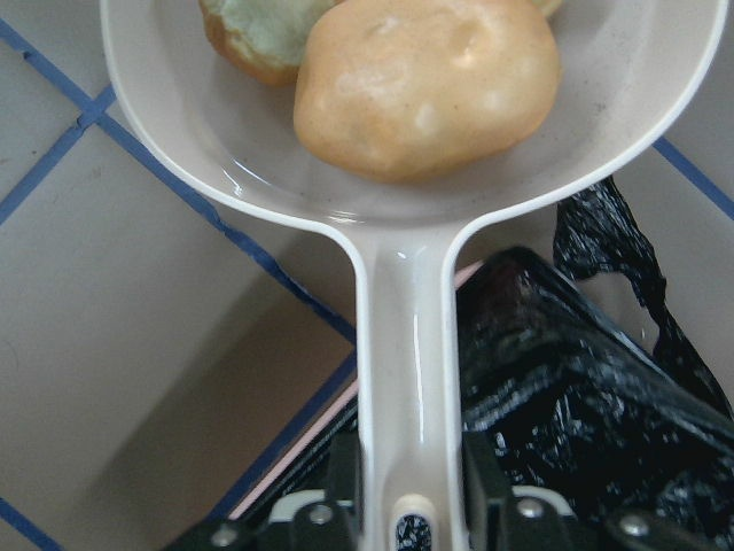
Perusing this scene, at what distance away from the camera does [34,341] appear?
0.369 m

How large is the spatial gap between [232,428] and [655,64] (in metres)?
0.332

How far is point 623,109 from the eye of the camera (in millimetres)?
200

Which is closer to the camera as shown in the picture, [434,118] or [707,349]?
[434,118]

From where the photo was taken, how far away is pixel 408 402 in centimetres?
15.8

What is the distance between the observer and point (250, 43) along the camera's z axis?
0.687 feet

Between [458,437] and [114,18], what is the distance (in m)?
0.190

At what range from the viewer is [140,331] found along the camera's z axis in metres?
0.373

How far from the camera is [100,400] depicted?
37.1cm

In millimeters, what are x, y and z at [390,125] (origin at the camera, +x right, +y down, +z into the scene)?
(8, -56, 199)

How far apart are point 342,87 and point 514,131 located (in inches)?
2.66

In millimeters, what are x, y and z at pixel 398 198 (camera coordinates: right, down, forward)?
(12, -31, 217)

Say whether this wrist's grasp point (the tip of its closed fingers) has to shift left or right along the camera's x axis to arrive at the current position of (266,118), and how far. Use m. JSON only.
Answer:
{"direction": "left", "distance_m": 0.055}

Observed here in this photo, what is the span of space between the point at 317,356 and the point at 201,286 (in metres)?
0.096

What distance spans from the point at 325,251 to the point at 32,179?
209 mm

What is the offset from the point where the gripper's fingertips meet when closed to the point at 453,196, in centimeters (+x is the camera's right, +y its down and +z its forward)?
(2.2, -8.9, 5.5)

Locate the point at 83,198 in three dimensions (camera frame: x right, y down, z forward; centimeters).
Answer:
(-19.9, -5.4, 37.1)

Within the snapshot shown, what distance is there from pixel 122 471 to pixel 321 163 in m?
0.282

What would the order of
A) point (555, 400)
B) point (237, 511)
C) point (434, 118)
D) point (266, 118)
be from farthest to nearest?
point (237, 511) > point (555, 400) > point (266, 118) > point (434, 118)

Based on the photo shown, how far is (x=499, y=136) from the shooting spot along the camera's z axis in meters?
0.204

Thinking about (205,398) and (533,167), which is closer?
(533,167)

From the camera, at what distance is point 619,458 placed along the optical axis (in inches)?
11.59

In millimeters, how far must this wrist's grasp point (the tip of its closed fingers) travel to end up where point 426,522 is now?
21

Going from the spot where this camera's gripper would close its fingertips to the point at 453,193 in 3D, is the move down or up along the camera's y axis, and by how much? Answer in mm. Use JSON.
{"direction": "up", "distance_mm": 91}

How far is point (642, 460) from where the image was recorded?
11.60 inches

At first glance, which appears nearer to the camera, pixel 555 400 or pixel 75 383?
pixel 555 400

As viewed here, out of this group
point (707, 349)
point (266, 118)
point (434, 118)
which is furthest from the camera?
point (707, 349)
